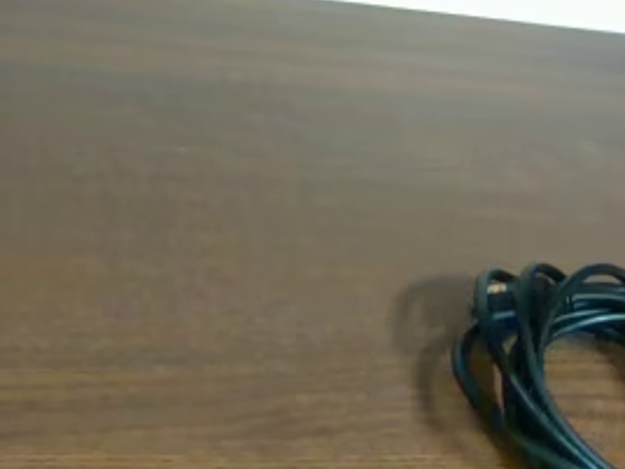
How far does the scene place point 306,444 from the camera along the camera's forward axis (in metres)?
0.288

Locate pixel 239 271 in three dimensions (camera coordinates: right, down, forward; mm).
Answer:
(-35, 18, 355)

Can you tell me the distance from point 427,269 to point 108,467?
19.6 cm

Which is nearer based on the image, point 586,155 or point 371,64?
point 586,155

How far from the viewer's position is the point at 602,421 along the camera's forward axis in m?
0.337

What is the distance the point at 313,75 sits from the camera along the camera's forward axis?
0.523 m

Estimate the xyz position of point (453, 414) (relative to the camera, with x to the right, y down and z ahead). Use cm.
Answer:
(5.7, 7.5, 31.9)

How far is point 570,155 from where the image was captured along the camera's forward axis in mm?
518

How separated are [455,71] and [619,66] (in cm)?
16.4

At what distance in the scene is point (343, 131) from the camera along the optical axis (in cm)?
47.7

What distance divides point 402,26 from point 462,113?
5.04 inches

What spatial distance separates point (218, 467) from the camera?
0.270 metres

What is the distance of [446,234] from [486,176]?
0.073m

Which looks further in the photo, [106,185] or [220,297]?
[106,185]

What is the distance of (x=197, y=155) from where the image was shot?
420 mm

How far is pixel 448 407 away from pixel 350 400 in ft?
0.140

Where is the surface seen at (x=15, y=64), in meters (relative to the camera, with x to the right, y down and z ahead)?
(-0.182, -0.104, 0.450)

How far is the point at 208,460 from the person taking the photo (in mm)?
271

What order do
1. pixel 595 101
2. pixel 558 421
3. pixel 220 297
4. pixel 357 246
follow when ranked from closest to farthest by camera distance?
pixel 558 421 < pixel 220 297 < pixel 357 246 < pixel 595 101

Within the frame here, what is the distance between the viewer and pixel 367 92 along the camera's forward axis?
522 millimetres

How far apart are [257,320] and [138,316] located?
52 mm

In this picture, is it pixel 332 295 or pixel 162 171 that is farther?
pixel 162 171

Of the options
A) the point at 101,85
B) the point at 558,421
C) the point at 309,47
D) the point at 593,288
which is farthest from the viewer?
the point at 309,47
